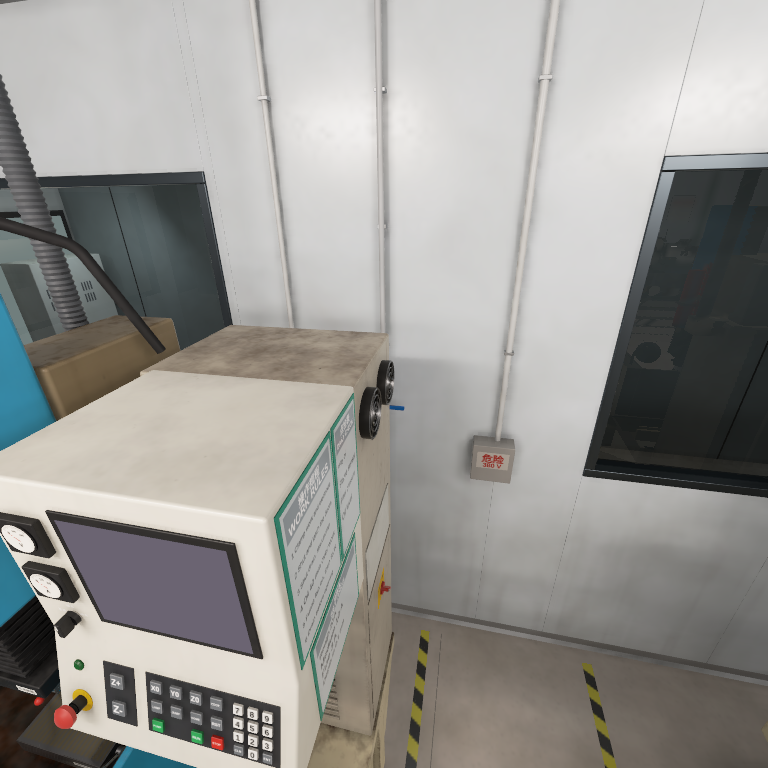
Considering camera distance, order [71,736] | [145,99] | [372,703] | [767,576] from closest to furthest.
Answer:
1. [71,736]
2. [372,703]
3. [145,99]
4. [767,576]

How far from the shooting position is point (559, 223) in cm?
129.0

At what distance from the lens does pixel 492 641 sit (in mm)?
2129

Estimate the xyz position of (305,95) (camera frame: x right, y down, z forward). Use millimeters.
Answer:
(-260, -957, 1289)

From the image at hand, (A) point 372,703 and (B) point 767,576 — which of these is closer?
(A) point 372,703

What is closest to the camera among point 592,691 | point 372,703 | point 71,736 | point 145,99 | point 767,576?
point 71,736

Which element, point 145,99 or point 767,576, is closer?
point 145,99

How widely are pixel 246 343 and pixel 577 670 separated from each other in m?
2.297

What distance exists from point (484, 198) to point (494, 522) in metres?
1.431

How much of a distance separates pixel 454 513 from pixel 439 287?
1.105 meters

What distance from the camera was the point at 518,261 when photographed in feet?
4.399

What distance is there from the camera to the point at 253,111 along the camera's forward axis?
4.404 ft

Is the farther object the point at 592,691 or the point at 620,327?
the point at 592,691

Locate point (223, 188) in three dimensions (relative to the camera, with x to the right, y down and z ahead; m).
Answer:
(-0.610, -0.743, 1.476)

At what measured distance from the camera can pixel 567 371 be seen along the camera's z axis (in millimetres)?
1495

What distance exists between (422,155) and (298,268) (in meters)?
0.612

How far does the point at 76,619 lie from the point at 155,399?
1.184 ft

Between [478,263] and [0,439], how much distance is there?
1364 mm

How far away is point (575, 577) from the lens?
6.304 ft

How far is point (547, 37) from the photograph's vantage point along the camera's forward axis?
3.549ft

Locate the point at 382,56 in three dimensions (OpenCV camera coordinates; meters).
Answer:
(-0.005, -1.012, 1.201)

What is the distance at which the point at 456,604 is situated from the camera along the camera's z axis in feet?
7.180

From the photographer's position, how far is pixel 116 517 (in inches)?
19.11
